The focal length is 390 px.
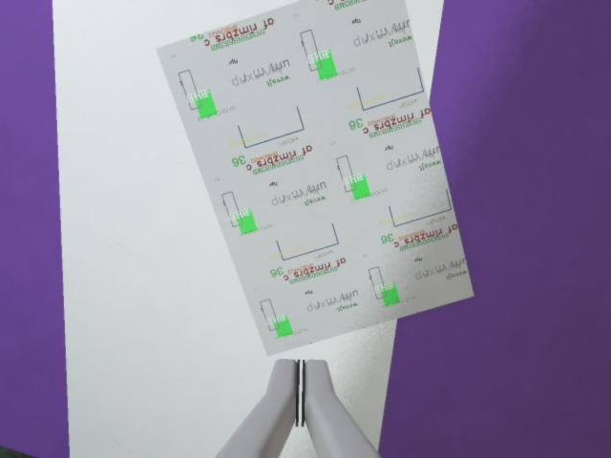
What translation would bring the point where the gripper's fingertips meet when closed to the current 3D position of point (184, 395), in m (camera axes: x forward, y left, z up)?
(0.229, 0.120, -0.106)

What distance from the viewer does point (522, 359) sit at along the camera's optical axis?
0.395 metres

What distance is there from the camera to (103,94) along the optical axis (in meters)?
0.337

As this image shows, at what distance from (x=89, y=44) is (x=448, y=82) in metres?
0.306

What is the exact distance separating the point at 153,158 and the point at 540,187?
0.352 metres

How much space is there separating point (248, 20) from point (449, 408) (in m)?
0.417

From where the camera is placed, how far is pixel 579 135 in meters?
0.350

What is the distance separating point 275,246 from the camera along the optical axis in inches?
14.41

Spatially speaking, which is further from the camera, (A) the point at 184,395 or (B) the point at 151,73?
(A) the point at 184,395

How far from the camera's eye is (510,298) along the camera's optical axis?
38.1cm

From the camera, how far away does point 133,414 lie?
40.0 cm

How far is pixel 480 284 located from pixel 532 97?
0.175 metres

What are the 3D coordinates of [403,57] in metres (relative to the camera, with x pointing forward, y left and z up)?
(0.334, -0.083, 0.146)

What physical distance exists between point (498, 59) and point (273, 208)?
0.234 metres

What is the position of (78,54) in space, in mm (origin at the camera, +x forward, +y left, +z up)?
(330, 190, 146)

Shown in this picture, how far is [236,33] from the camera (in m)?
0.328

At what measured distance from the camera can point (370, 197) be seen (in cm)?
35.8

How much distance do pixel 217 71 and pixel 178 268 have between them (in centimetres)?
18.1

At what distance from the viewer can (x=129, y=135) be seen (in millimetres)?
344

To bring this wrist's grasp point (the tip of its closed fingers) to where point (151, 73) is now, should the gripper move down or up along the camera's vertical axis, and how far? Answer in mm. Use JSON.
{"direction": "up", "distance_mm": 194}

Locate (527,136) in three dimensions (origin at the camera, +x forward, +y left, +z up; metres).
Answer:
(0.350, -0.198, 0.082)
